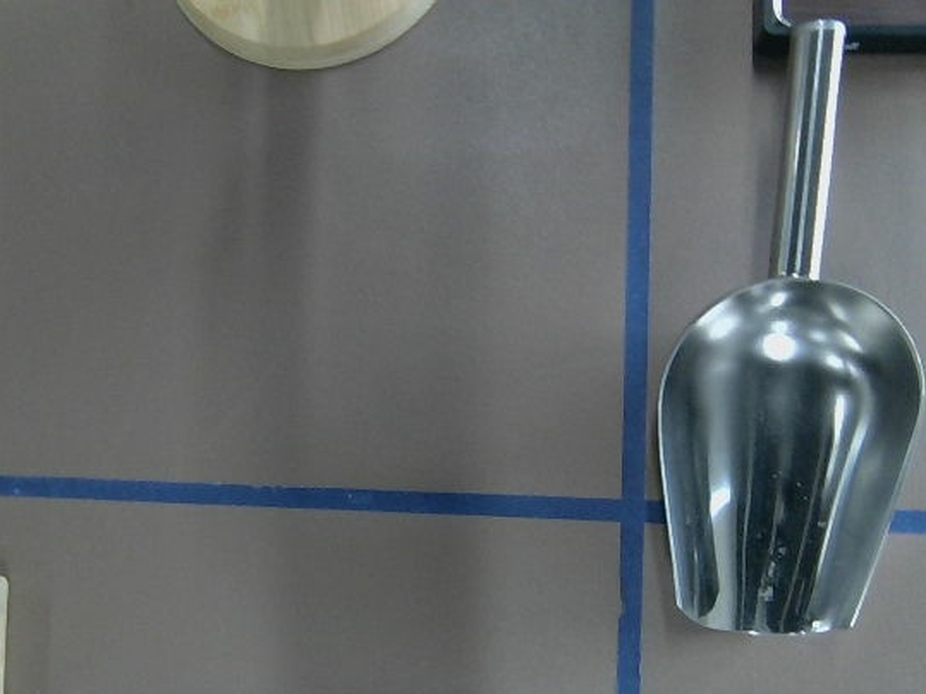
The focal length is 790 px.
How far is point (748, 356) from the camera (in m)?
0.312
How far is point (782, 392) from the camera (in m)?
0.311
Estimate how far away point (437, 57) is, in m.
0.368
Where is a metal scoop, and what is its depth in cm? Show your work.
Position in the image: (792, 387)
Opposite edges: (712, 308), (920, 363)
Size in pixels = sqrt((920 - 712)^2 + (363 - 308)^2) = 215 px
Physical size: about 8.0 cm
Depth = focal length * physical size / size in pixels = 790 * 8.0 / 215 = 29.4 cm
